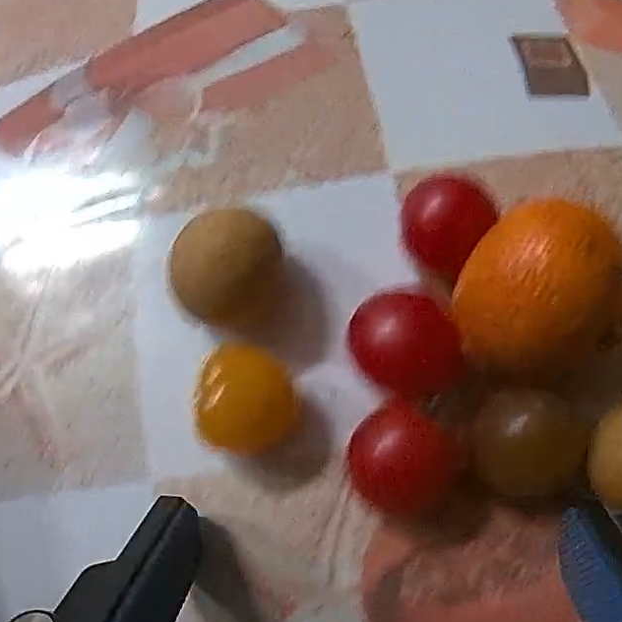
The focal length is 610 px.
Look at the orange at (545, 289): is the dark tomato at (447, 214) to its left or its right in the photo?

left

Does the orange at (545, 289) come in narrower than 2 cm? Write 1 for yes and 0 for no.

0

